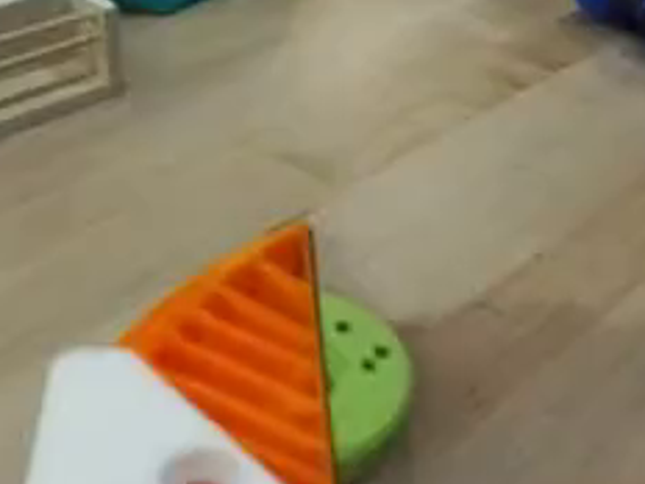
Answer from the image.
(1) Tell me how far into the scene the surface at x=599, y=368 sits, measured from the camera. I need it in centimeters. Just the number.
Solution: 40.4
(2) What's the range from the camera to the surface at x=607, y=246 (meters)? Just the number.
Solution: 0.465
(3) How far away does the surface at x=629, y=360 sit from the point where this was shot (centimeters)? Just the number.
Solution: 40.9
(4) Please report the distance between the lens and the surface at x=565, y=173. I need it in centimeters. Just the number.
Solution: 51.1
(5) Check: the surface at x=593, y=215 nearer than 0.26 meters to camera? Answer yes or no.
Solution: No
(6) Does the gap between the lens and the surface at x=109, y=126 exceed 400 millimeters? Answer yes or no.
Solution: Yes
